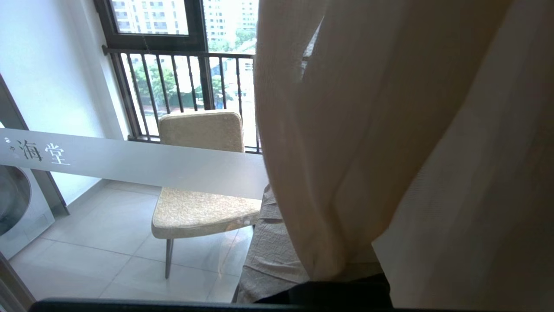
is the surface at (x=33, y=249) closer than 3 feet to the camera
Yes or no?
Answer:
No
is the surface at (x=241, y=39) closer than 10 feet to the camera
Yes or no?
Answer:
Yes
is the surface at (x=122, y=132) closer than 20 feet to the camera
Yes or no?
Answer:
Yes
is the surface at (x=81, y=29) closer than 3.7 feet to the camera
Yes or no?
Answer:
No
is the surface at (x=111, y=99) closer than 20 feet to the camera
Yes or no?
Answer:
Yes
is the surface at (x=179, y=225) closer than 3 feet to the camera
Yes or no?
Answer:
No
